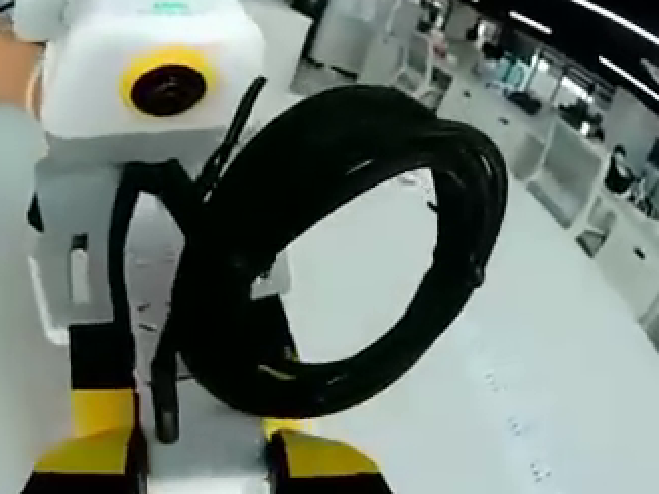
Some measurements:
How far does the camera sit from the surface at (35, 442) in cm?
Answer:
14.6 cm
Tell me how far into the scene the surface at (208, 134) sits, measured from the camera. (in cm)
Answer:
14.0 cm
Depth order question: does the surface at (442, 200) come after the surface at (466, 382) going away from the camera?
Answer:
No
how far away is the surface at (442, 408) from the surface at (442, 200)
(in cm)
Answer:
21.0 cm
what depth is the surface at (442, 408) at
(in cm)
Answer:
28.0 cm
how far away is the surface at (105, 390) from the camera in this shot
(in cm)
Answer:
11.5 cm
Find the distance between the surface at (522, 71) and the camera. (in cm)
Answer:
386.5 cm
